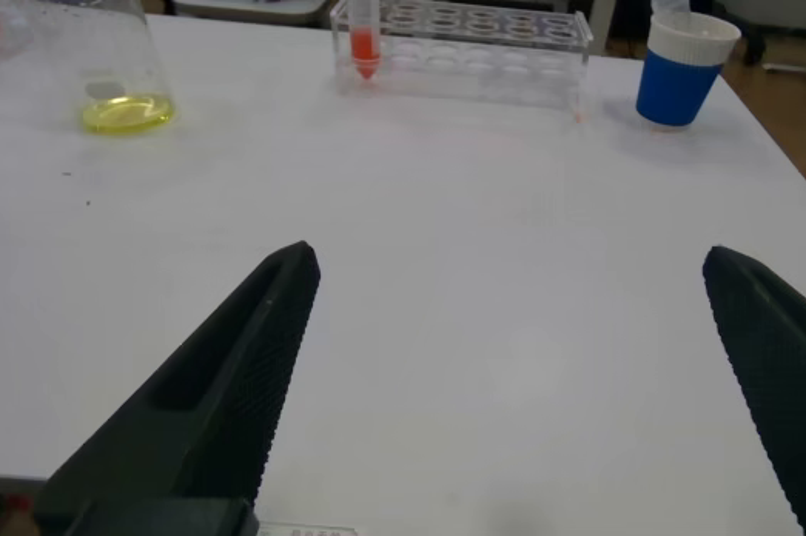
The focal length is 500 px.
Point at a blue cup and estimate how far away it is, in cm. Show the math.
Location: (691, 39)
Edge pixels: (645, 62), (716, 76)
Span in pixels = √((716 − 645)² + (76 − 62)²) = 72 px
Physical span ≈ 6.4 cm
Distance = focal length × physical span / span in pixels = 500 × 6.4 / 72 = 44.4 cm
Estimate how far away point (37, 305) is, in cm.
27.6
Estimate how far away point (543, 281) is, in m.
0.33
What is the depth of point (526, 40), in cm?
46.3
